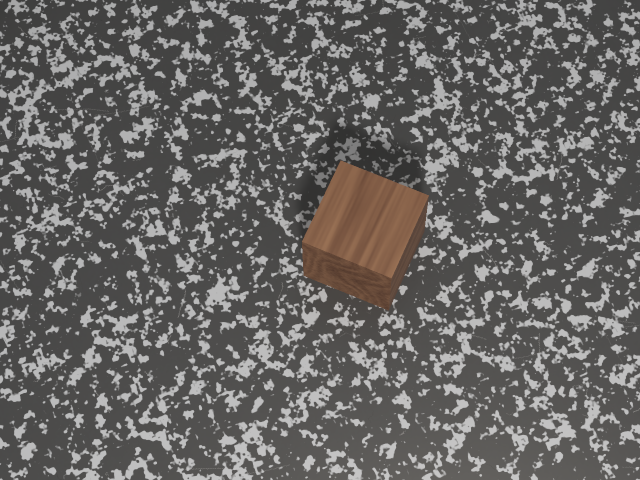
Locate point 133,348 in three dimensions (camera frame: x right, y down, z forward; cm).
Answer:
(-9.1, 5.3, 83.9)

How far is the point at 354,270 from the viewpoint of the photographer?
0.814 metres

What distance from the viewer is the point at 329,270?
829mm

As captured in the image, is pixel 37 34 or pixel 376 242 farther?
pixel 37 34

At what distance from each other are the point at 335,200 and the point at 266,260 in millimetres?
59

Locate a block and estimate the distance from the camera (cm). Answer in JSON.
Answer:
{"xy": [364, 235], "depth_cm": 81.0}

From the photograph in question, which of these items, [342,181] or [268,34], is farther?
[268,34]

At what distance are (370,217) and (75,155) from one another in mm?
165

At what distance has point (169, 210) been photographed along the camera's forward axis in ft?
2.840

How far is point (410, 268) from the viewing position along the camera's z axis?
2.799ft

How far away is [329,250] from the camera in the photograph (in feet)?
2.650

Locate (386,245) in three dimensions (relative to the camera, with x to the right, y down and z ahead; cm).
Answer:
(3.1, 0.3, 80.9)

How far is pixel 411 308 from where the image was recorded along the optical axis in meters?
0.845

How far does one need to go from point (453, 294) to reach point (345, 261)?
69 millimetres

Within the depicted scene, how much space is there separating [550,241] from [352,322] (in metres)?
0.107

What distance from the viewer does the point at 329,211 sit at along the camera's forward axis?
815 mm

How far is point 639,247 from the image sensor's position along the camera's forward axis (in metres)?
0.856
